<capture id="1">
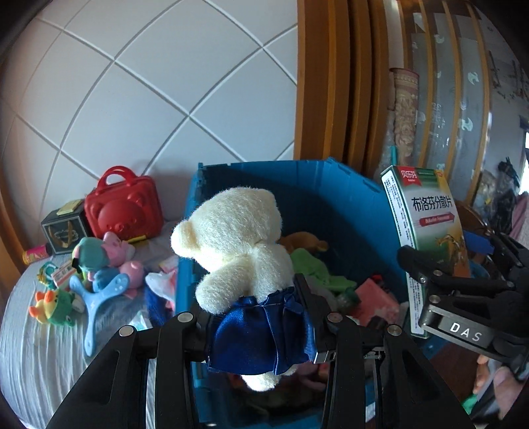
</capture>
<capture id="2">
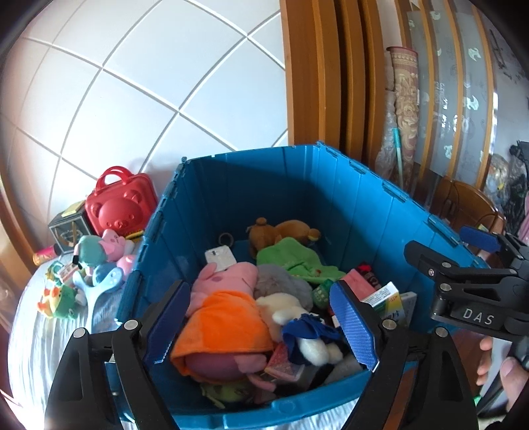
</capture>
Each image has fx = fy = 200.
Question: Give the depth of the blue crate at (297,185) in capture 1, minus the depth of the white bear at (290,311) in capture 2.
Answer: 0.435 m

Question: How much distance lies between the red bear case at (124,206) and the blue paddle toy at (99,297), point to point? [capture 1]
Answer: roughly 0.326 m

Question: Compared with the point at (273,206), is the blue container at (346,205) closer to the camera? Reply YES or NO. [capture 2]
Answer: YES

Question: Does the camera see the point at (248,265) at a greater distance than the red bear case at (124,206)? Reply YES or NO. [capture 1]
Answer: NO

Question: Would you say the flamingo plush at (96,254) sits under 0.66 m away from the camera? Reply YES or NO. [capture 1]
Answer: YES

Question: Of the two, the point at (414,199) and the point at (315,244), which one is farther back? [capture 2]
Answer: the point at (414,199)

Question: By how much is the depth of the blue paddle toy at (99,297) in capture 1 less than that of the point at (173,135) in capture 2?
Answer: 0.315 m

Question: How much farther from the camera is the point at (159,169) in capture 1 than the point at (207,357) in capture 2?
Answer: 0.562 m

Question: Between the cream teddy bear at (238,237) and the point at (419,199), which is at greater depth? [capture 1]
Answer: the point at (419,199)

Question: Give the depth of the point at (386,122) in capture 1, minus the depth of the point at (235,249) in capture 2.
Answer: 0.186 m

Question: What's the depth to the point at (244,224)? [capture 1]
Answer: roughly 0.089 m

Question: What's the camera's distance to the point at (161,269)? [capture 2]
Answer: roughly 0.223 m

